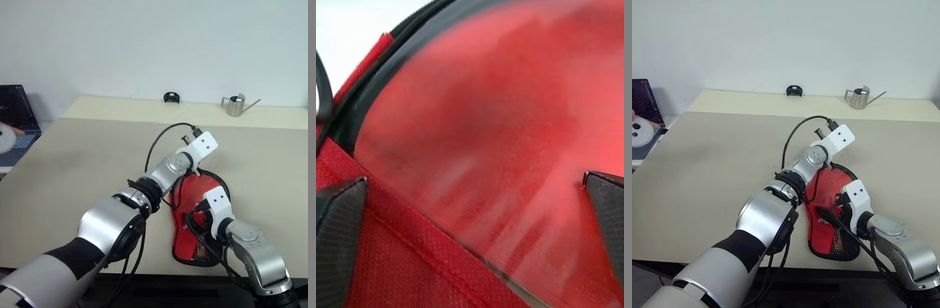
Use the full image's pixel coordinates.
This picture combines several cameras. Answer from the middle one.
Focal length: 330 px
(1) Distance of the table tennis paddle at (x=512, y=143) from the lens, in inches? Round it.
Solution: About 4 in
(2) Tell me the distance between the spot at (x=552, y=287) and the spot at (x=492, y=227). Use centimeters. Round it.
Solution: About 2 cm
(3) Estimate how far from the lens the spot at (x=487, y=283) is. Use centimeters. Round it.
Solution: About 9 cm
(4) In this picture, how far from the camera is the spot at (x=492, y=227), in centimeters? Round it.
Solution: About 10 cm
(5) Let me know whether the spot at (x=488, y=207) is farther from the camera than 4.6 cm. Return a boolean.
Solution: True
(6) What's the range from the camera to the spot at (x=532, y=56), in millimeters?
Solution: About 130 mm
